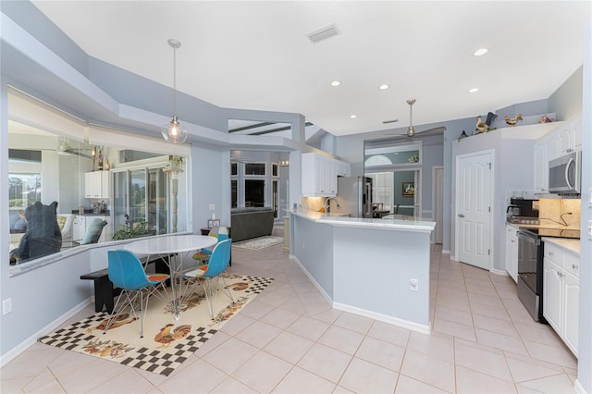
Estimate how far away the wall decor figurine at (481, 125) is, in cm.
466.0
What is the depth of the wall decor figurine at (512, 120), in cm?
424.2
